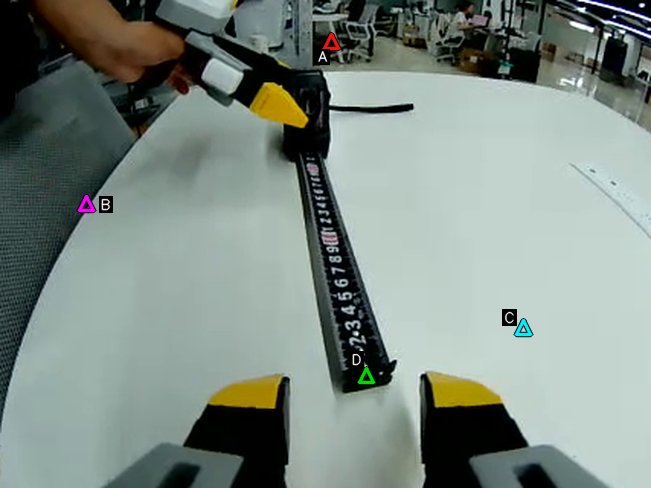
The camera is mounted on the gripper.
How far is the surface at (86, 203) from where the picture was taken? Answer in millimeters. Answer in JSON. {"value_mm": 301}
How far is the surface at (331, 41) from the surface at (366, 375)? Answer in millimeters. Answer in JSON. {"value_mm": 4801}
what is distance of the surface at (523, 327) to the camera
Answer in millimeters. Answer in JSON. {"value_mm": 167}
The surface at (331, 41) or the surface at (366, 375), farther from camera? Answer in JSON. {"value": "surface at (331, 41)"}
